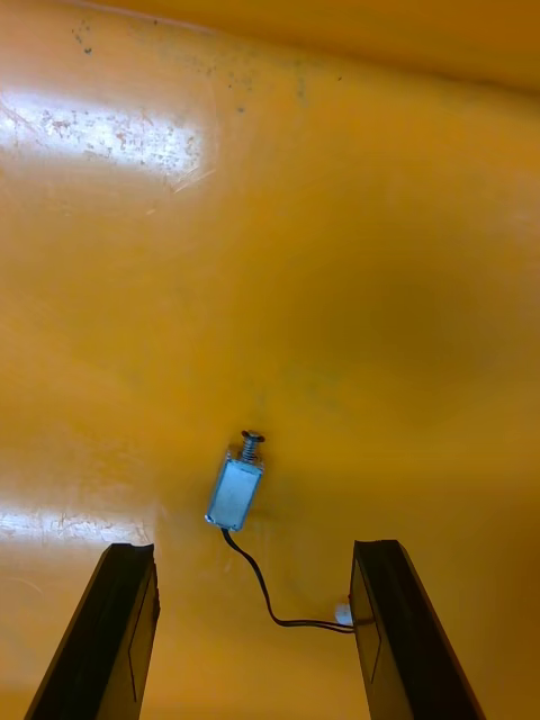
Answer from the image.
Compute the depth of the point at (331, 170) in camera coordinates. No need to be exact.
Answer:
112 mm.
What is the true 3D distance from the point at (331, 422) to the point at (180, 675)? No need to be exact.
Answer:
110 mm.
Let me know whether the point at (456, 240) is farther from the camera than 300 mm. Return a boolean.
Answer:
False
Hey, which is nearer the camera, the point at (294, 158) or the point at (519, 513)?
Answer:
The point at (294, 158).
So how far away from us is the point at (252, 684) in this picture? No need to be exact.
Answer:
157 mm.
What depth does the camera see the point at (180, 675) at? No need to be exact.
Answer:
155 mm.
